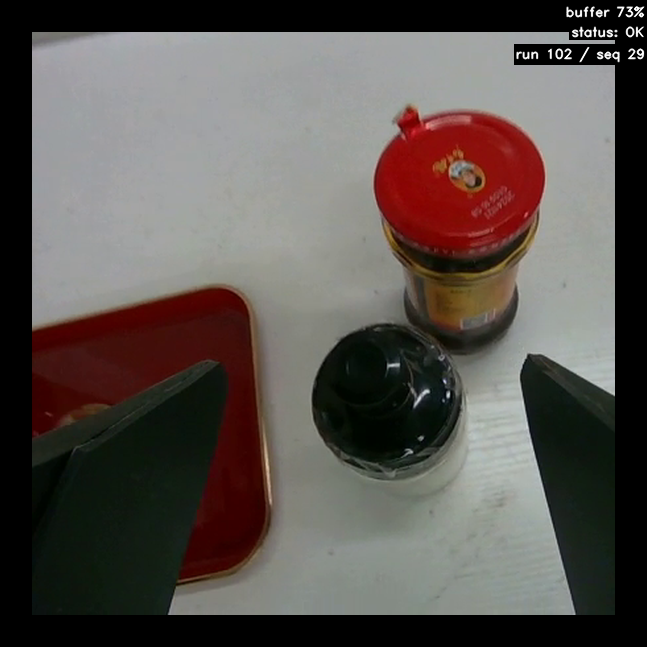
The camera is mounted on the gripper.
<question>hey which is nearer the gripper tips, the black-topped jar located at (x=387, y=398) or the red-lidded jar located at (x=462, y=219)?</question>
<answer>the black-topped jar</answer>
